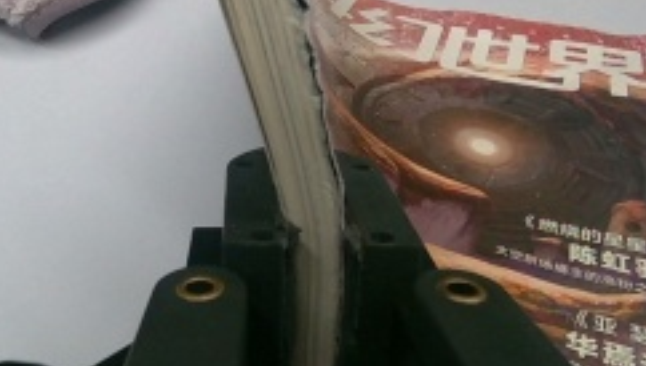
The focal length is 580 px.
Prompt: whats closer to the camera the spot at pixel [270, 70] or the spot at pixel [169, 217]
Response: The spot at pixel [270, 70]

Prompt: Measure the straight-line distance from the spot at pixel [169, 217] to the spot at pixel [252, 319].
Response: 11.3 centimeters

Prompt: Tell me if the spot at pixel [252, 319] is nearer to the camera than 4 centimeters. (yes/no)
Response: No

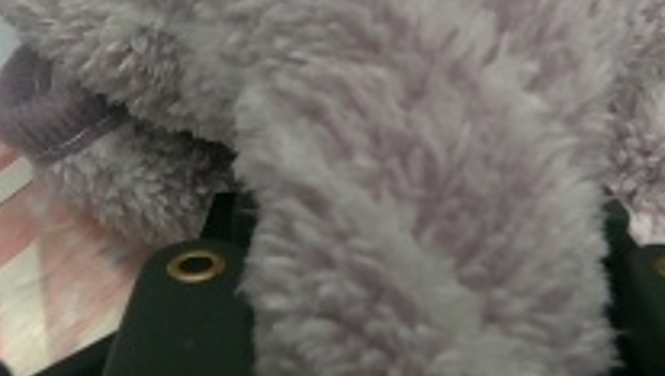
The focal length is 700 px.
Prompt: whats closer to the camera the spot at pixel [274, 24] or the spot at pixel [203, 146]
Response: The spot at pixel [274, 24]

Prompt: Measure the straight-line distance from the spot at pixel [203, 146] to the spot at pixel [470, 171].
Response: 4.3 centimeters

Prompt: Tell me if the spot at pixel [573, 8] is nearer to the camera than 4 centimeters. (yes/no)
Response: No

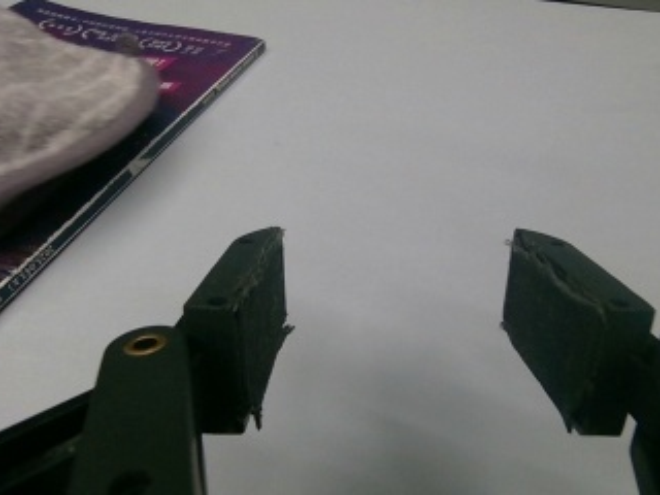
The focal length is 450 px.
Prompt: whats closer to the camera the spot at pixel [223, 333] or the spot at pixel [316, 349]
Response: The spot at pixel [223, 333]

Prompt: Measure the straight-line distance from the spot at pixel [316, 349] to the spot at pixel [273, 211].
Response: 7.0 centimeters

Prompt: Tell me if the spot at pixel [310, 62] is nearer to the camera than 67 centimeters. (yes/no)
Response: Yes

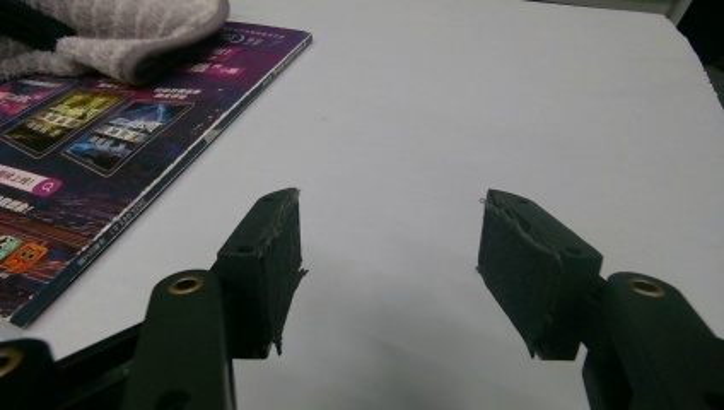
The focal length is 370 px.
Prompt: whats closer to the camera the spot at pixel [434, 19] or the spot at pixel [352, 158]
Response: The spot at pixel [352, 158]

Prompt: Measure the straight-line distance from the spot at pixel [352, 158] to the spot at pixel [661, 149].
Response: 17.3 centimeters

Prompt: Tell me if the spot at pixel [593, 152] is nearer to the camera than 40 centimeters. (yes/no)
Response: Yes

